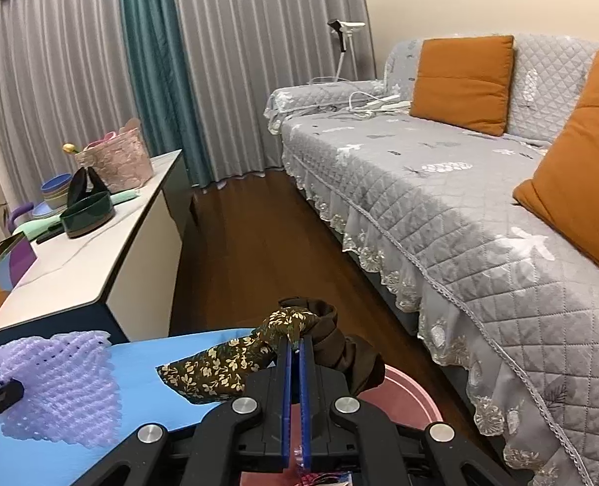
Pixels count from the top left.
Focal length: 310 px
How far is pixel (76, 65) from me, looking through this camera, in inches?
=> That's 56.1 inches.
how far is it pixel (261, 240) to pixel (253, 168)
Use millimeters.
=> They're about 1064 millimeters apart.
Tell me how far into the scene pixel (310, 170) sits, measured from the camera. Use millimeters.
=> Looks like 1151 millimeters.
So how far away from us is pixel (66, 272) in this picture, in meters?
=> 0.426 meters.
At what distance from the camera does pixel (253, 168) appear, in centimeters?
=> 218.4 centimeters or so.
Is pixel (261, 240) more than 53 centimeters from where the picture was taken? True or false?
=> true
